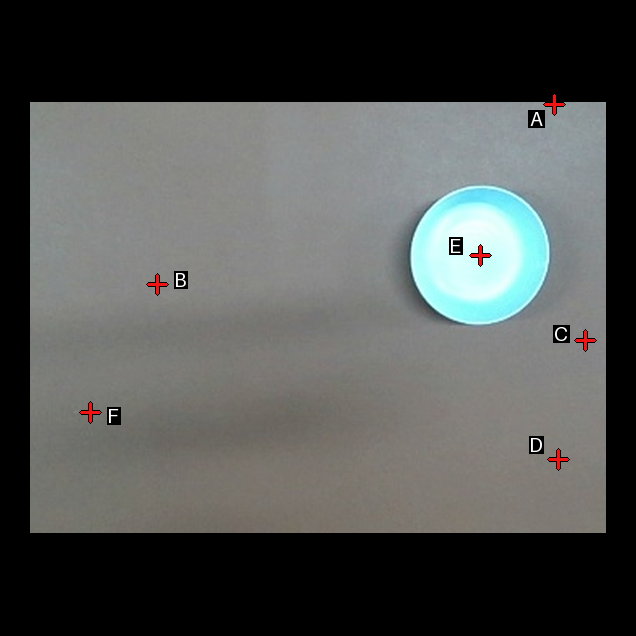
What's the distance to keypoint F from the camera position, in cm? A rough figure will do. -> Approximately 64 centimetres.
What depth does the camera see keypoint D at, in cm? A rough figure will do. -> The camera is 59 centimetres from keypoint D.
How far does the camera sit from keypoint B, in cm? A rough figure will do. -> Roughly 61 centimetres.
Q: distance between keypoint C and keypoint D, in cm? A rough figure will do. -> The distance is about 12 centimetres.
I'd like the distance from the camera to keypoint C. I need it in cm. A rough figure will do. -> It's 57 centimetres away.
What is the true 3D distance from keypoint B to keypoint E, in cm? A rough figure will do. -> I'd say 30 centimetres.
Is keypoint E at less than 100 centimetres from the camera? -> yes
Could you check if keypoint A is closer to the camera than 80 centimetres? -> yes
